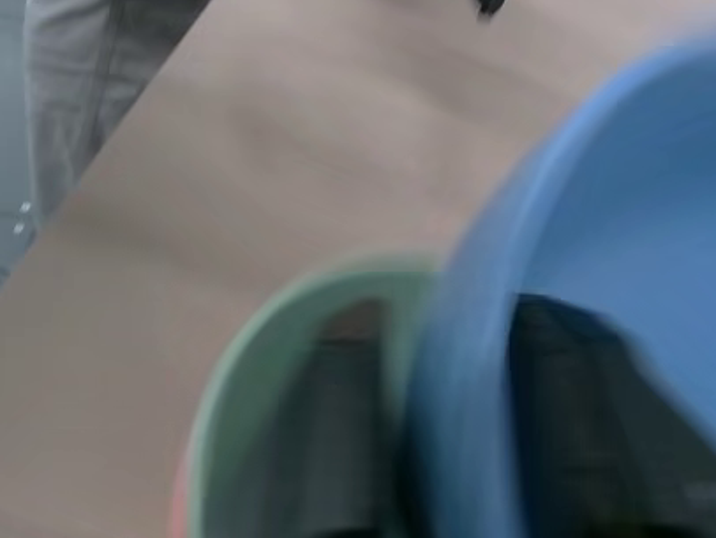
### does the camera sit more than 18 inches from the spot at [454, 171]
nope

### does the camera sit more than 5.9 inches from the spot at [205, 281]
yep

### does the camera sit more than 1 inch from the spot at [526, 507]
yep

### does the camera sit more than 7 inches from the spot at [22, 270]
yep

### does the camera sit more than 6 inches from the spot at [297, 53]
yep

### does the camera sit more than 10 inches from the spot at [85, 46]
yep

